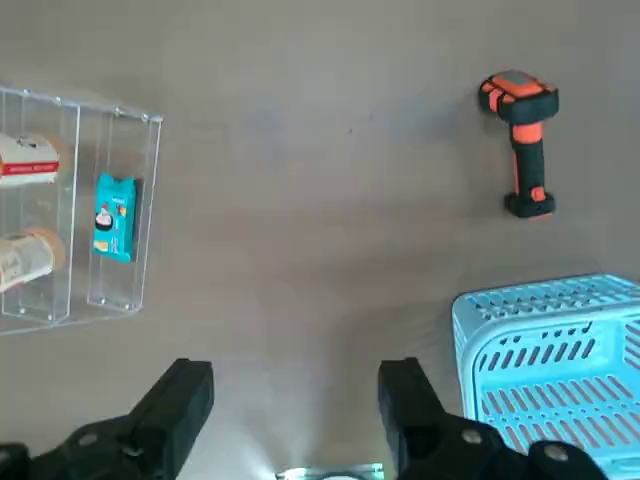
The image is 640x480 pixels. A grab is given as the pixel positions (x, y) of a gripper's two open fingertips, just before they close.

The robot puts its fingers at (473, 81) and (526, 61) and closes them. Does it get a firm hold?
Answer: No

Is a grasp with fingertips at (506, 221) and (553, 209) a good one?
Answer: No

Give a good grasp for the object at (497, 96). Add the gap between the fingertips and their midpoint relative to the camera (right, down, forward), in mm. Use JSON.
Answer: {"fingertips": [[504, 151], [543, 138]], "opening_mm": 51, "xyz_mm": [264, -130, 505]}

